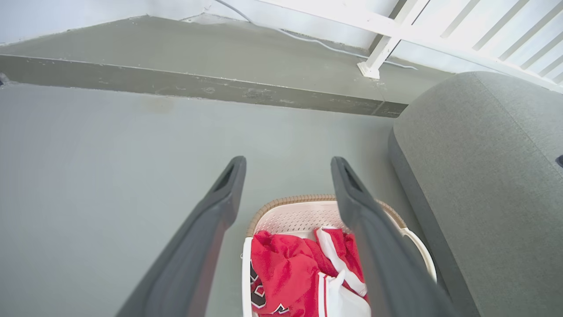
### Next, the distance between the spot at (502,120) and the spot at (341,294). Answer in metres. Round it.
0.41 metres

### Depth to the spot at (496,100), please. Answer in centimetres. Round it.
38 centimetres

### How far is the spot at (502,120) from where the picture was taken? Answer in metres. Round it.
0.36 metres

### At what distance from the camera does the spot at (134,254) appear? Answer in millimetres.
344 millimetres

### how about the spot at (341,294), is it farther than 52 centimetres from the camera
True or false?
False

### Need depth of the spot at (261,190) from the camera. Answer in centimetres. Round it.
47 centimetres

